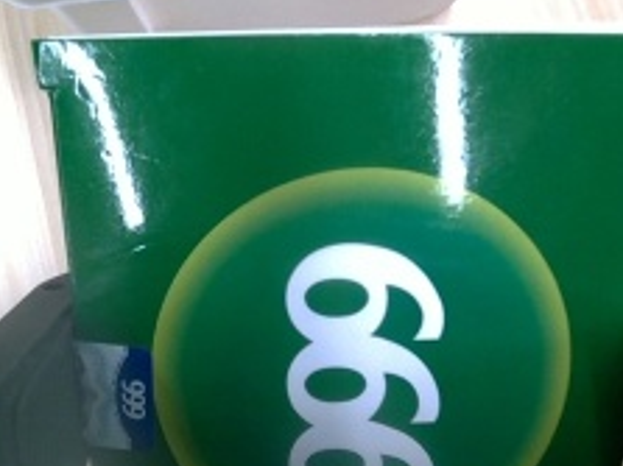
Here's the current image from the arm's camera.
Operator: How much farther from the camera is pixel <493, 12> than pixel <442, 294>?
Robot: Looks like 20.1 cm.
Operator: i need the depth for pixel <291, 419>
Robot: I'd estimate 7.8 cm.
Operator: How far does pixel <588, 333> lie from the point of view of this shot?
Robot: Its depth is about 7.8 cm.
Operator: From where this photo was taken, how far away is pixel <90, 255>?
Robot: The depth is 7.6 cm.
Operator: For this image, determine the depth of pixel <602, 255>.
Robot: 7.6 cm.
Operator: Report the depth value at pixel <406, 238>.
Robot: Pixel <406, 238> sits about 7.4 cm away.
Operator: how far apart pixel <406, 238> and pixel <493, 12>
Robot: It comes to 23.5 cm.
